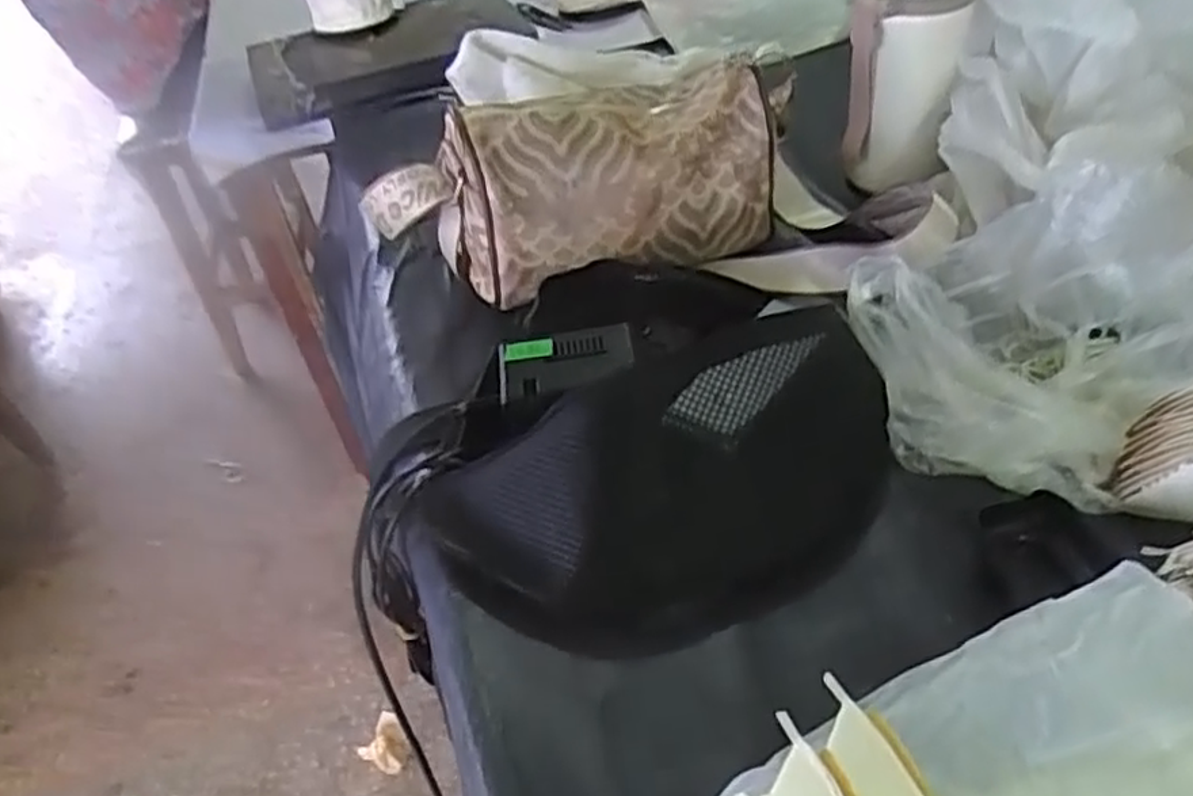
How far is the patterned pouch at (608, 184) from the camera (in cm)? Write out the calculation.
Opposite edges: (452, 199), (775, 140)
Actual span ≈ 23.2 cm
Span in the image = √((775 - 452)² + (199 - 140)²) = 328 px
Focal length ≈ 910 px
Distance from the camera = focal length · actual span / span in the image = 910 · 23.2 / 328 = 64.4 cm
